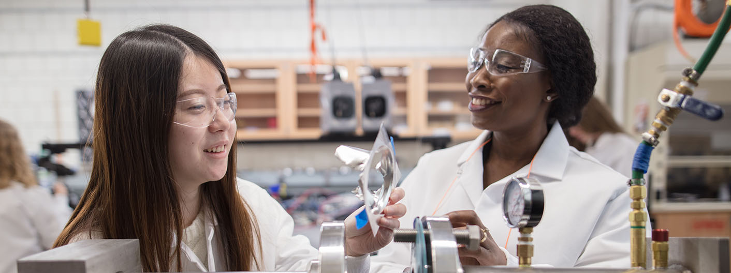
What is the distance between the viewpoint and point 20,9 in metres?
4.39

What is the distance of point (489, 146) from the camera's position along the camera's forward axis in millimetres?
1209

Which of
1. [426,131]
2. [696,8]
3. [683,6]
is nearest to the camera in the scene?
[683,6]

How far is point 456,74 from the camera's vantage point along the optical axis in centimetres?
434

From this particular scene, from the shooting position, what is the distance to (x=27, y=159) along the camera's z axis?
2223 mm

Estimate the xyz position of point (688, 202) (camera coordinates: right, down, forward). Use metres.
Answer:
(2.45, 0.51, 3.14)

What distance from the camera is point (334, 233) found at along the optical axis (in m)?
0.57

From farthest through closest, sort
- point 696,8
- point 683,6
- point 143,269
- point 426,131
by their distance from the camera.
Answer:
1. point 426,131
2. point 696,8
3. point 683,6
4. point 143,269

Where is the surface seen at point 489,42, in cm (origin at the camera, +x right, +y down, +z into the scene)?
(32, -24, 105)

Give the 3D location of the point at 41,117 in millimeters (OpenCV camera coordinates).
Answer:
(-3490, -209, 4457)

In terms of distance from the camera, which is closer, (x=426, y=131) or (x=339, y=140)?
(x=339, y=140)

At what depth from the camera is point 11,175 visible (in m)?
2.11

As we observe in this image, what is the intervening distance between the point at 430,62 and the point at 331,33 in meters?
1.14

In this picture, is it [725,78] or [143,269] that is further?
[725,78]

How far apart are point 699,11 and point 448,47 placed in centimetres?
220

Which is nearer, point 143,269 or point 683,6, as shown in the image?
point 143,269

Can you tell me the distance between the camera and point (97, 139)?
836 millimetres

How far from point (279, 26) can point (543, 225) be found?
13.3 ft

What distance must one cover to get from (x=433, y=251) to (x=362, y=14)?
4.25 meters

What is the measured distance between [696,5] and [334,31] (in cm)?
311

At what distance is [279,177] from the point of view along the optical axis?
3.91m

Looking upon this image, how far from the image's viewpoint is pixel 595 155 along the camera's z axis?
276 cm

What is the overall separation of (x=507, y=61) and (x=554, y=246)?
1.45ft
